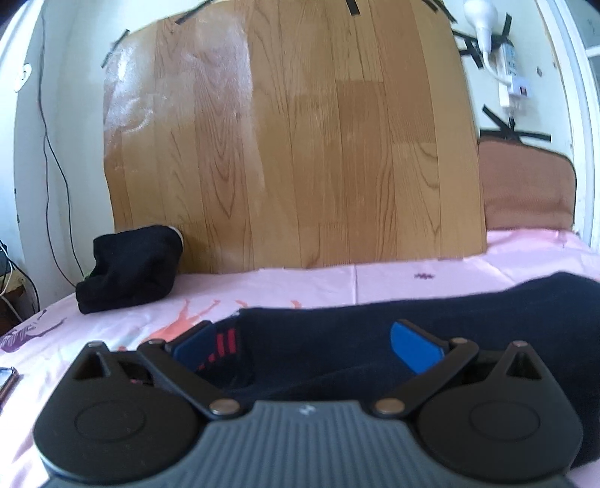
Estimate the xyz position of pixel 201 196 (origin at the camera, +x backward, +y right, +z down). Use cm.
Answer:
(-51.6, -20.6, -12.0)

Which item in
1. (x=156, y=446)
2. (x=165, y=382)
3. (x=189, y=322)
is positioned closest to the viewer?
(x=156, y=446)

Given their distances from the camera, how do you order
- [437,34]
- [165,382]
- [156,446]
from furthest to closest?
[437,34]
[165,382]
[156,446]

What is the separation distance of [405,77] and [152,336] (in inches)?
23.13

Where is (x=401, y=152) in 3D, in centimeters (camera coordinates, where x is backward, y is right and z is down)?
(-47.1, 17.5, -19.4)

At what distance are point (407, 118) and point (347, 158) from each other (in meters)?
0.14

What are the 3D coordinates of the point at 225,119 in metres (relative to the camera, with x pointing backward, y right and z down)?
(-0.470, -0.154, -0.262)

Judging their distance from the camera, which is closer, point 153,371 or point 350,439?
point 350,439

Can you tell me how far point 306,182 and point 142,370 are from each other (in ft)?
1.51

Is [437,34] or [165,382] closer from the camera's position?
[165,382]

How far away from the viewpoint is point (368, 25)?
0.40 m

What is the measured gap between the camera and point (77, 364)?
64 millimetres

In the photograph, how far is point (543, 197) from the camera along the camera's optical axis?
46.3 centimetres

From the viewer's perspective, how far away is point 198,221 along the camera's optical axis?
529 millimetres

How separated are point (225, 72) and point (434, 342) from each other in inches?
21.89

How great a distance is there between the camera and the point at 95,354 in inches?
2.86

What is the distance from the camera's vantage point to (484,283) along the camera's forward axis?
1.185 ft

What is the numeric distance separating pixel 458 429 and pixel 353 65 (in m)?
0.55

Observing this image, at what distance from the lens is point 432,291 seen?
1.180 ft

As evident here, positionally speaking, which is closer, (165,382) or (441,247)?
(165,382)

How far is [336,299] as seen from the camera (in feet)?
1.21

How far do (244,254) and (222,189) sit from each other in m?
0.13

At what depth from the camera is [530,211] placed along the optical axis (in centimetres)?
47.2
